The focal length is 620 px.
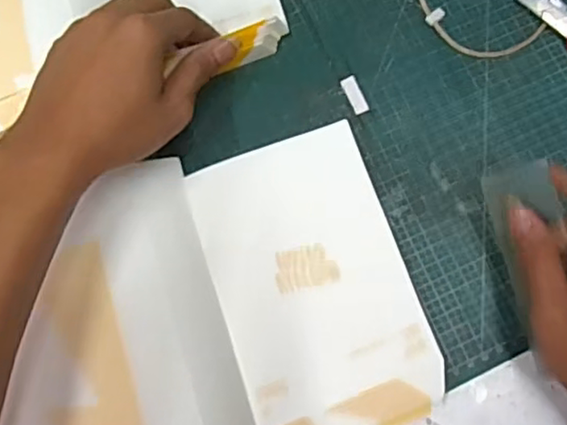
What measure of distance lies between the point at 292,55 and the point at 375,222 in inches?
5.20

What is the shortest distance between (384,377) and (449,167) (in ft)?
0.45

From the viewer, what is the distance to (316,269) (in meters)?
0.40

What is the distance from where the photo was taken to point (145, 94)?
350 mm

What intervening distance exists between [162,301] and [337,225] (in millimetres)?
113

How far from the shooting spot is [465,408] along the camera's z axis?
15.19 inches

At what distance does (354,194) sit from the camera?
0.40 metres

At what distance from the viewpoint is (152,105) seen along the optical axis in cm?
35.4

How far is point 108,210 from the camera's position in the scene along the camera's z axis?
1.307 feet

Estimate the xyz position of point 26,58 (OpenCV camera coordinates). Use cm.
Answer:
(-16.7, -10.4, 41.8)

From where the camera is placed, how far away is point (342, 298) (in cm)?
39.3

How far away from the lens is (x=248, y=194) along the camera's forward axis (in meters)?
0.41

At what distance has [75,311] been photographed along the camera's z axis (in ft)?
1.28

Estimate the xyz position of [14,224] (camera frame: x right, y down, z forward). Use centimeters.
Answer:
(-12.8, 0.3, 32.1)

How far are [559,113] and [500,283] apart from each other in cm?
12.3

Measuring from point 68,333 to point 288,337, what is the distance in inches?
4.96

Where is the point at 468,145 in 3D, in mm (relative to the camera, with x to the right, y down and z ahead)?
(126, -46, 409)

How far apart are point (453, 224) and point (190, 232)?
0.17 metres
